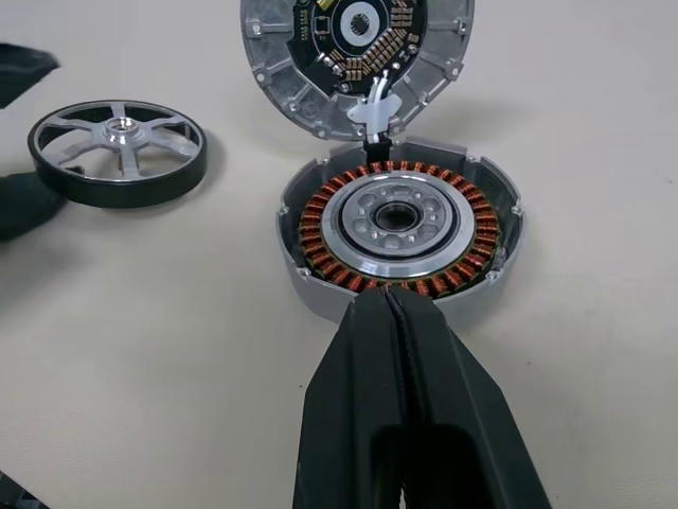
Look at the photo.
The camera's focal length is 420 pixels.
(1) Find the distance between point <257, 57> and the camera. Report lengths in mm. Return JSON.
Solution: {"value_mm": 160}
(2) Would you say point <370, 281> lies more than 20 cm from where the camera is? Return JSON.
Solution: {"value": false}
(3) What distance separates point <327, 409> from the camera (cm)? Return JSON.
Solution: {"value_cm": 6.3}
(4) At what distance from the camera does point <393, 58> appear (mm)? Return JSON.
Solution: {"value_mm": 169}
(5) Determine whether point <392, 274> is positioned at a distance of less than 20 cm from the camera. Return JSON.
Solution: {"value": true}
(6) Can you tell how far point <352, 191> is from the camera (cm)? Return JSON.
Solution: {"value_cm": 17.0}
